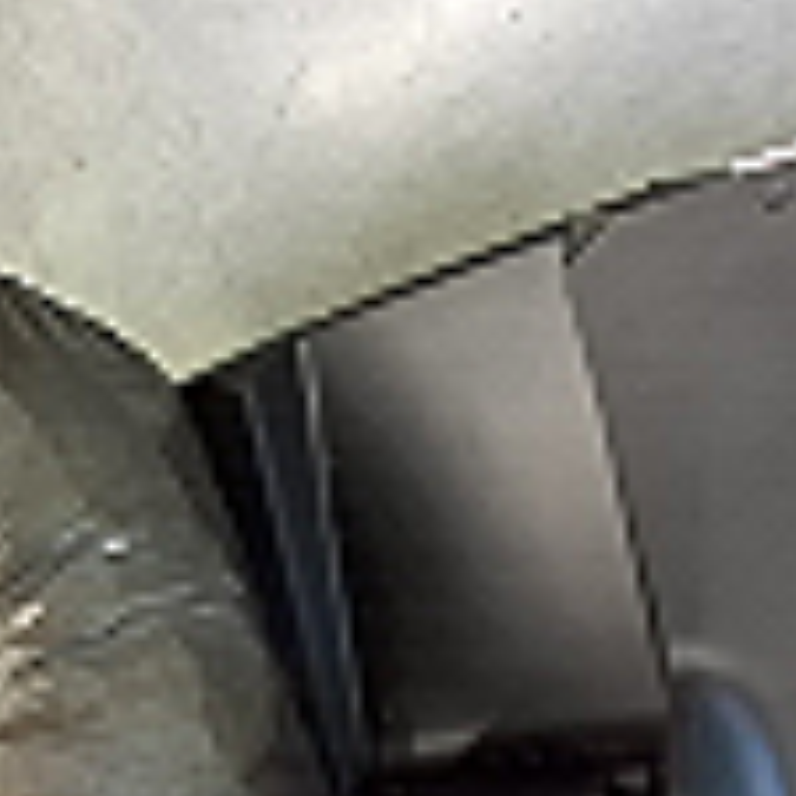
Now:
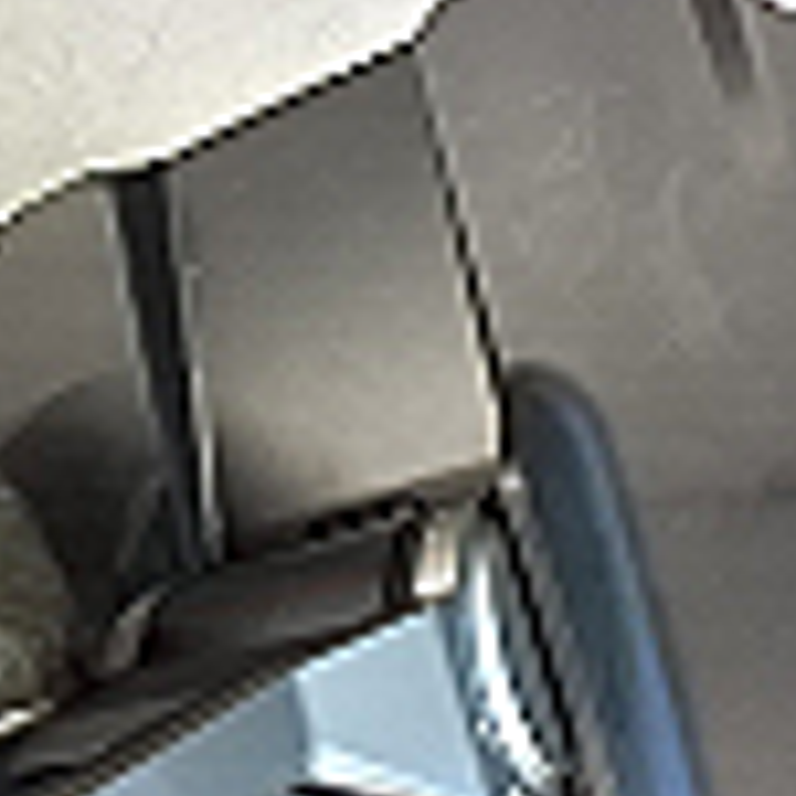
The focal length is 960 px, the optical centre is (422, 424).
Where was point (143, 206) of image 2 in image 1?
[280, 383]
